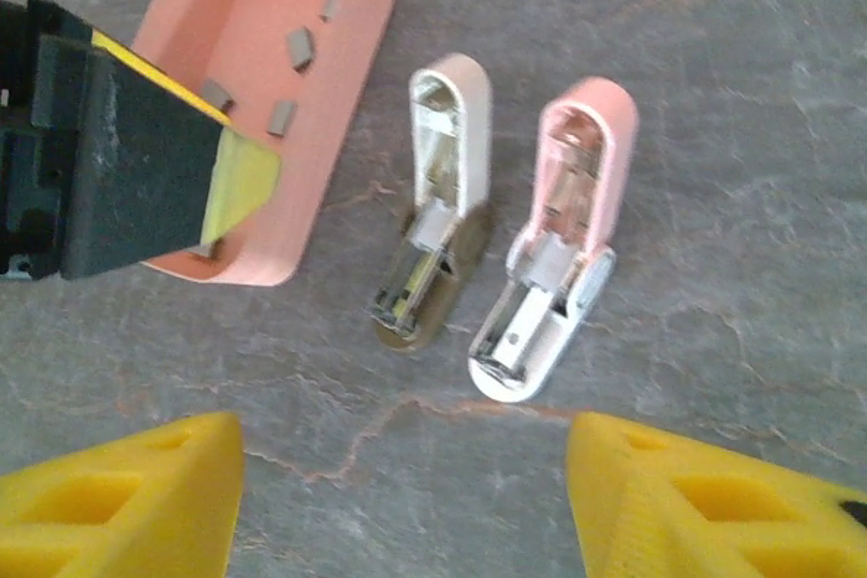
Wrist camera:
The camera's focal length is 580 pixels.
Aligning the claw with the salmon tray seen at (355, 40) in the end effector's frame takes 2 centimeters to the left and 3 centimeters up.
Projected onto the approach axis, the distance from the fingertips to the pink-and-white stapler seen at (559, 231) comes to 10 centimeters.
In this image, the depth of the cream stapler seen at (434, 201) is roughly 22 centimeters.
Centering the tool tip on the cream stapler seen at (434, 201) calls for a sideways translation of 1 centimeter to the right.
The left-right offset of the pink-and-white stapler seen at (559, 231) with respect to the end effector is 5 centimeters to the right.
